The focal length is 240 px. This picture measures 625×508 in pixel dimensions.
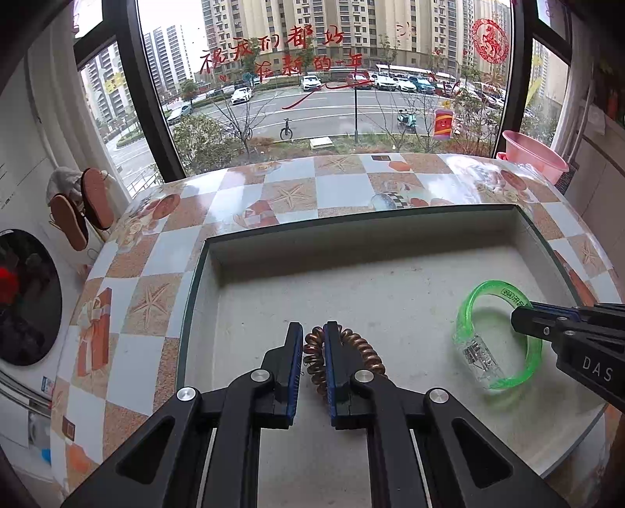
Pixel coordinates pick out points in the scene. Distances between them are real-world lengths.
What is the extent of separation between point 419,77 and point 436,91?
0.107 m

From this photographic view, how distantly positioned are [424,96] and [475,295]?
3.543 feet

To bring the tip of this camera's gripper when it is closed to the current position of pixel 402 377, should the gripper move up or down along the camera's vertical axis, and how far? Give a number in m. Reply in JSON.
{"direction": "down", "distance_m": 0.031}

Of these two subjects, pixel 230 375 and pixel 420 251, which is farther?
pixel 420 251

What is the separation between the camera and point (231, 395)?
0.064 metres

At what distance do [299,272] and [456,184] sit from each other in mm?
230

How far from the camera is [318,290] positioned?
0.173 metres

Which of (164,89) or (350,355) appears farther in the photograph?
(164,89)

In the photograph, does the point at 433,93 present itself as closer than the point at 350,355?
No

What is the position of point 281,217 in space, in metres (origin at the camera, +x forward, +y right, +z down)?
(0.236, -0.034, -0.051)

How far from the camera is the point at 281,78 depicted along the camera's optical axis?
722mm

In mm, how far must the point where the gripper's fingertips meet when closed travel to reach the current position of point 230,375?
65

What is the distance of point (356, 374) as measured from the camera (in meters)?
0.075

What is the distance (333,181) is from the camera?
26.8 centimetres

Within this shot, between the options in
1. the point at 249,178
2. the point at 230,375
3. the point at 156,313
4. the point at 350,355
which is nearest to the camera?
the point at 350,355

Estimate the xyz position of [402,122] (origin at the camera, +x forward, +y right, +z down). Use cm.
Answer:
(90.1, 39.9, -66.2)

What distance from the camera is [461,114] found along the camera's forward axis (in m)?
0.830

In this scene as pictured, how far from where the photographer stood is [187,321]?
0.430ft

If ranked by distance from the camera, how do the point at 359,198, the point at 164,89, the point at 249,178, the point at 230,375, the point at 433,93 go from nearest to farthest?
the point at 230,375, the point at 359,198, the point at 249,178, the point at 164,89, the point at 433,93

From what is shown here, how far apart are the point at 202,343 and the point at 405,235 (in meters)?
0.167

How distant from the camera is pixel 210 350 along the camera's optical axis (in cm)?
14.7

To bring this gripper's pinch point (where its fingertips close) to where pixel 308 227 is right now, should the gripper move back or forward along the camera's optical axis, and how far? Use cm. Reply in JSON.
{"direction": "forward", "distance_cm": 4.2}

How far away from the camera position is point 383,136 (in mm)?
966

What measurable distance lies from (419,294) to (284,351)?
0.114 metres

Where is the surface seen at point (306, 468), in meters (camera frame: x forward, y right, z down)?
(0.099, -0.005, 0.110)

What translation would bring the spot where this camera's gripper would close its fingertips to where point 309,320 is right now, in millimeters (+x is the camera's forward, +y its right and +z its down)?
(29, -4, 0)

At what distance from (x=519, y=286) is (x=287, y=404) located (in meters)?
0.209
